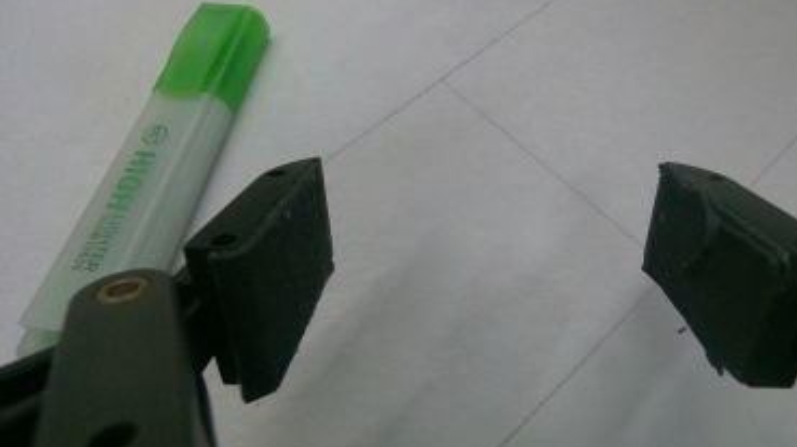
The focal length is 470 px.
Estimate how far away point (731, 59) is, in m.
0.15
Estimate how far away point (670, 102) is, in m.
0.15
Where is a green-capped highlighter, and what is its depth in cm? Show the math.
Location: (132, 225)
Edge pixels: (111, 167), (190, 211)
Span in pixels = sqrt((190 - 111)^2 + (211 - 167)^2) = 90 px
Physical span: about 2.4 cm
Distance = focal length * physical span / span in pixels = 470 * 2.4 / 90 = 12.5 cm
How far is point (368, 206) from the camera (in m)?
0.14
